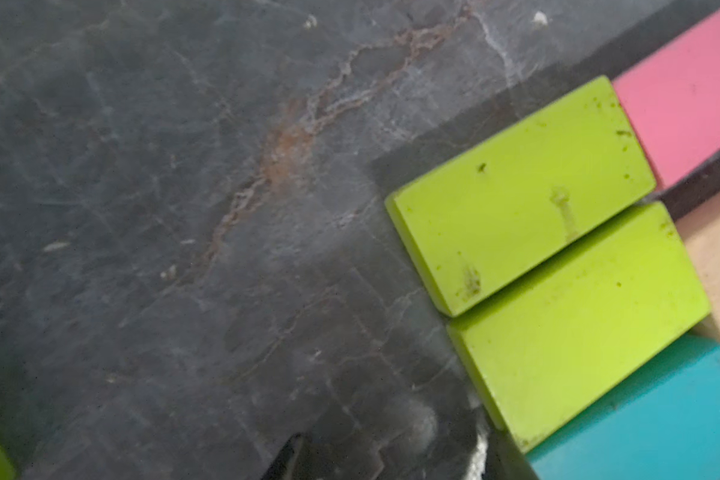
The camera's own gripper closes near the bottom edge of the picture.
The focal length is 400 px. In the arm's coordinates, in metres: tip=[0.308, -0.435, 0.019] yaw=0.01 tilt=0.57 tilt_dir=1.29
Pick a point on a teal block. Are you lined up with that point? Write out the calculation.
Teal block: pixel (663, 435)
Going straight down, the gripper lands at: (390, 454)
Gap right in the picture: about 0.065 m
Gap up in the picture: about 0.005 m
Picture right, in the arm's axes = (cos(yaw), sin(yaw)) = (cos(0.01), sin(0.01)) = (1.000, 0.010)
Picture up, in the arm's axes = (-sin(yaw), cos(yaw)) = (-0.010, 1.000)
Move = gap right * picture right + gap up * picture up = 0.065 * (1.000, 0.010) + 0.005 * (-0.010, 1.000) = (0.065, 0.006) m
Goal = tip + move = (0.308, -0.435) + (0.065, 0.006) = (0.373, -0.429) m
Length of the move = sqrt(0.065^2 + 0.006^2) = 0.065 m
Lined up (within 0.02 m)? 0.065 >= 0.02, so no
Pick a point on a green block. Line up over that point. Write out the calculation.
Green block: pixel (511, 199)
Going straight down, the gripper lands at: (390, 454)
Gap right in the picture: about 0.026 m
Gap up in the picture: about 0.058 m
Picture right, in the arm's axes = (cos(yaw), sin(yaw)) = (cos(0.01), sin(0.01)) = (1.000, 0.010)
Picture up, in the arm's axes = (-sin(yaw), cos(yaw)) = (-0.010, 1.000)
Move = gap right * picture right + gap up * picture up = 0.026 * (1.000, 0.010) + 0.058 * (-0.010, 1.000) = (0.025, 0.058) m
Goal = tip + move = (0.308, -0.435) + (0.025, 0.058) = (0.333, -0.377) m
Length of the move = sqrt(0.025^2 + 0.058^2) = 0.063 m
Lined up to begin with (within 0.02 m)? 0.063 >= 0.02, so no
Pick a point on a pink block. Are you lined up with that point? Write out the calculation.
Pink block: pixel (699, 92)
Going straight down, the gripper lands at: (390, 454)
Gap right in the picture: about 0.078 m
Gap up in the picture: about 0.085 m
Picture right, in the arm's axes = (cos(yaw), sin(yaw)) = (cos(0.01), sin(0.01)) = (1.000, 0.010)
Picture up, in the arm's axes = (-sin(yaw), cos(yaw)) = (-0.010, 1.000)
Move = gap right * picture right + gap up * picture up = 0.078 * (1.000, 0.010) + 0.085 * (-0.010, 1.000) = (0.077, 0.086) m
Goal = tip + move = (0.308, -0.435) + (0.077, 0.086) = (0.385, -0.349) m
Length of the move = sqrt(0.077^2 + 0.086^2) = 0.115 m
Lined up (within 0.02 m)? 0.115 >= 0.02, so no
